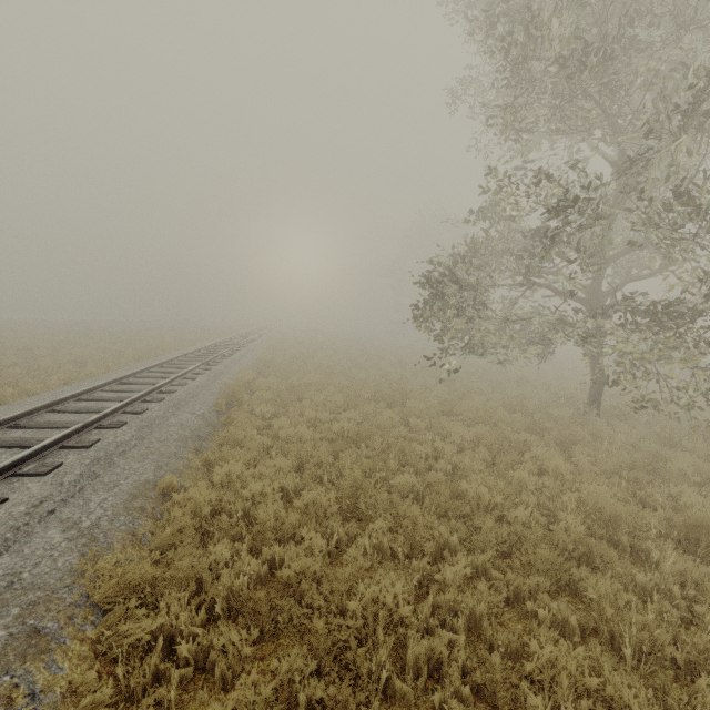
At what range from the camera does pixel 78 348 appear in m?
18.6

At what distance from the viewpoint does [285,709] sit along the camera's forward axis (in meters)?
2.98

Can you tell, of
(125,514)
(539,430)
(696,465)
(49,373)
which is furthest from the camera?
(49,373)

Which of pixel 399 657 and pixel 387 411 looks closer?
pixel 399 657

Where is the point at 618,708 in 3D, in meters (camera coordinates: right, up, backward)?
(2.17, -2.92, -2.93)

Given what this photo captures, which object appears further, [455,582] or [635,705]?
[455,582]

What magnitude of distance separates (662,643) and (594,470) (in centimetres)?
490

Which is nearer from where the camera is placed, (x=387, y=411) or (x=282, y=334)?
(x=387, y=411)

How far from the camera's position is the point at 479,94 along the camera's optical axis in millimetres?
14578

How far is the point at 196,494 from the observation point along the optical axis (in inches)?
205

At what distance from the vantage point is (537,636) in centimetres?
336

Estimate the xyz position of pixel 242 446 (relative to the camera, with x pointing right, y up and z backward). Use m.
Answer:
(-2.52, -2.05, -7.93)

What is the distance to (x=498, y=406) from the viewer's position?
1287 cm

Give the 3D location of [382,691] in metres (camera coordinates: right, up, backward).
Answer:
(0.25, -3.05, -3.22)

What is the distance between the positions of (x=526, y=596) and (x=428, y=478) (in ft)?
8.72

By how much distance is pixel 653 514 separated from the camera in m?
6.23

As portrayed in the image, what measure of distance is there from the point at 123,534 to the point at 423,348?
31.2 m

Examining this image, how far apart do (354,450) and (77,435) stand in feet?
17.7

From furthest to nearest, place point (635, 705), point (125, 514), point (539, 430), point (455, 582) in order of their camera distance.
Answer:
point (539, 430), point (125, 514), point (455, 582), point (635, 705)

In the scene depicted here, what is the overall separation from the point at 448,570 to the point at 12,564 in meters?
4.77

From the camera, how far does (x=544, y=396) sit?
48.5 ft

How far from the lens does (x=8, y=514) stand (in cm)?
436
